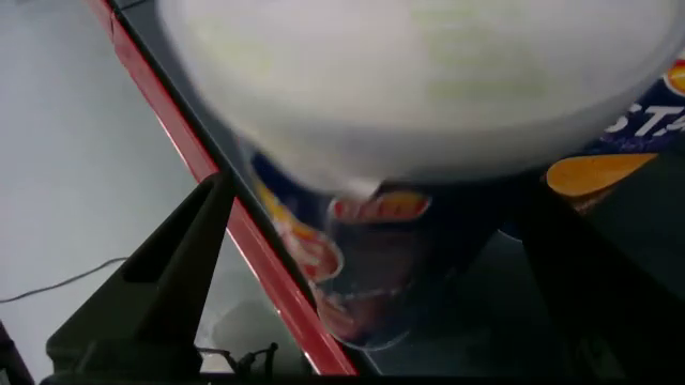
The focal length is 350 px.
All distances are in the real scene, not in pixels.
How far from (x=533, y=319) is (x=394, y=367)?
90 mm

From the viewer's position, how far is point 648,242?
24.1 centimetres

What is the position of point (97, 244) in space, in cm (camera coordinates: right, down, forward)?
(-82.2, 17.3, 119.4)

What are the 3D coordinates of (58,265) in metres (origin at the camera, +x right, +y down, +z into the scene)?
(-0.937, 0.240, 1.172)

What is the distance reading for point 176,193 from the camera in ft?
4.110

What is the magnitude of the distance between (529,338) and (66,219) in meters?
1.490

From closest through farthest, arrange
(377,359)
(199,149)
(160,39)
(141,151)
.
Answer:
(377,359) → (199,149) → (160,39) → (141,151)

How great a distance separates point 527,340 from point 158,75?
384 millimetres

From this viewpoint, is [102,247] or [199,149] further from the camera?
[102,247]

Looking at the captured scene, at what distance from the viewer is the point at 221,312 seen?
106.3 cm

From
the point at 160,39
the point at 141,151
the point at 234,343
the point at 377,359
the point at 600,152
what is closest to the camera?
the point at 600,152

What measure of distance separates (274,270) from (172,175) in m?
1.182

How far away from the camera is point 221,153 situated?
296 mm

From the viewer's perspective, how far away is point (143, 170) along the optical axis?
130.3 cm

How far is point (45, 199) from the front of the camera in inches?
50.76

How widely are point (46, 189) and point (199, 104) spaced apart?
1369 millimetres

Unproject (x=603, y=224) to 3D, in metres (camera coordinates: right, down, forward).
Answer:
(0.182, 0.022, 0.247)

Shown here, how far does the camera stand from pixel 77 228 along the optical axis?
122.4 centimetres

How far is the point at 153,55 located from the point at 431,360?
0.382 m

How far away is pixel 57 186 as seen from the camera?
1.307 m

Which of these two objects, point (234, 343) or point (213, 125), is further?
point (234, 343)

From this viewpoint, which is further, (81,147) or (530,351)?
(81,147)

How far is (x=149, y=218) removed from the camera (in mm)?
1217
